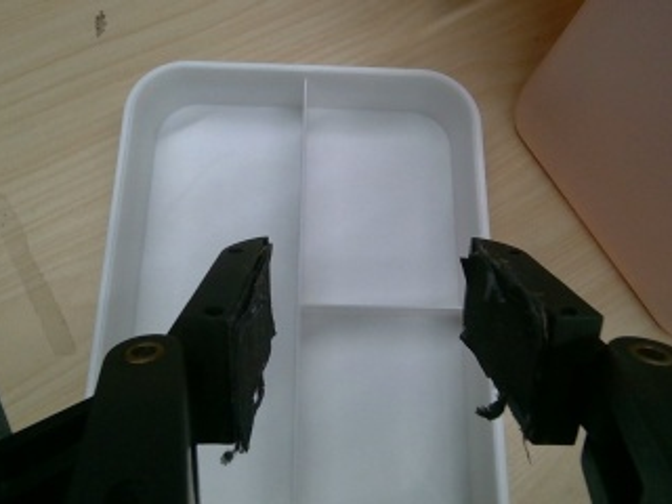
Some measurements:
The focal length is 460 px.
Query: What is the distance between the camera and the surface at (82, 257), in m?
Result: 0.208 m
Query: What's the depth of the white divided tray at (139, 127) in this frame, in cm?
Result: 20.9 cm
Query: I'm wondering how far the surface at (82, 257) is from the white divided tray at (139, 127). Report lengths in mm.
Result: 66 mm
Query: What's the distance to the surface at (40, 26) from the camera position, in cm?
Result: 23.8 cm
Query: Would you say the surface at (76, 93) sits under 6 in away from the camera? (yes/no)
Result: No
